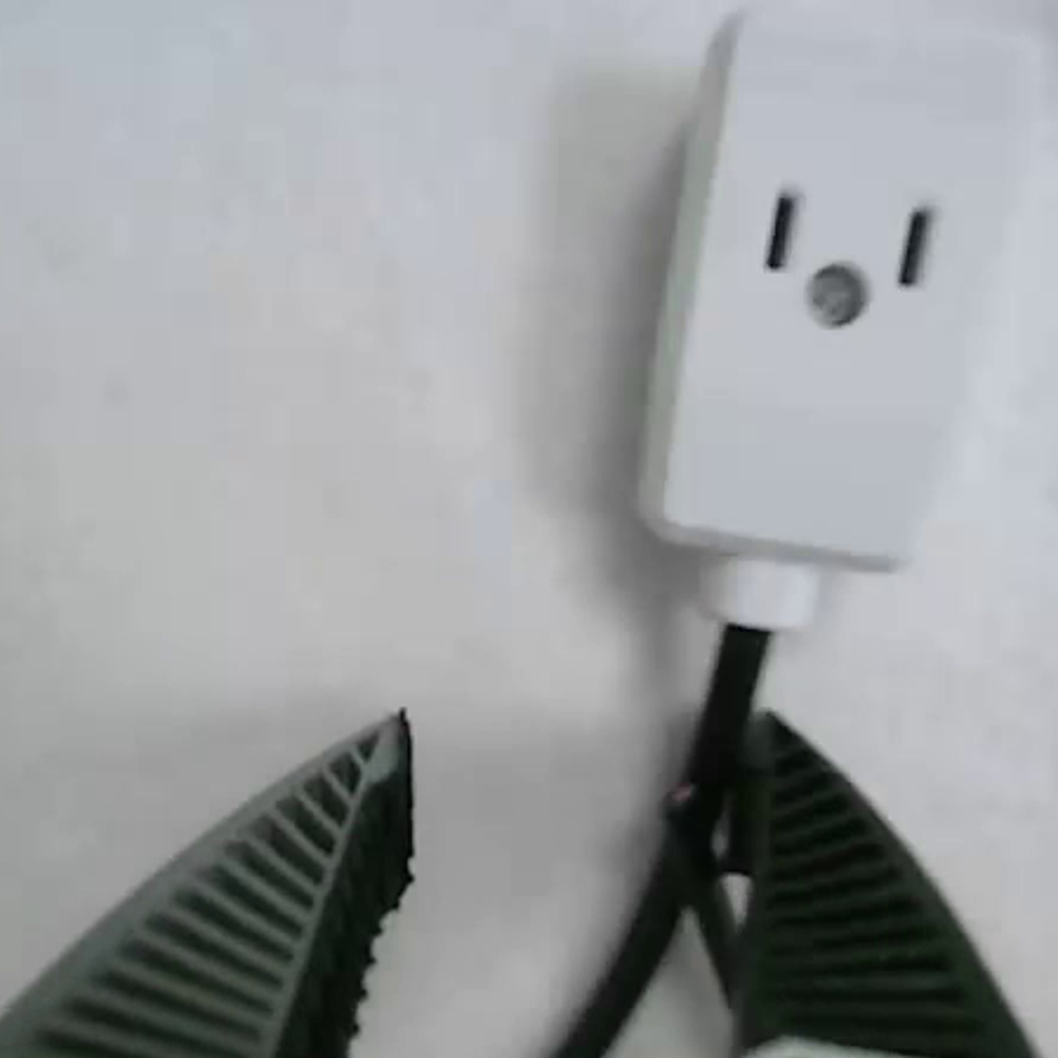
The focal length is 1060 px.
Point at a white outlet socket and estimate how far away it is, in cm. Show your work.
Location: (840, 298)
Edges: (672, 262), (982, 311)
Apparent size = √((982 − 672)² + (311 − 262)²) = 314 px
True size ≈ 3.2 cm
Distance = focal length × true size ÷ apparent size = 1060 × 3.2 ÷ 314 = 10.8 cm
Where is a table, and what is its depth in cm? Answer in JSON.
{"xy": [76, 347], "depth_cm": 14.1}
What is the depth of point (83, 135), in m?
0.138
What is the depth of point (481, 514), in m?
0.136
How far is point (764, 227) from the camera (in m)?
0.113
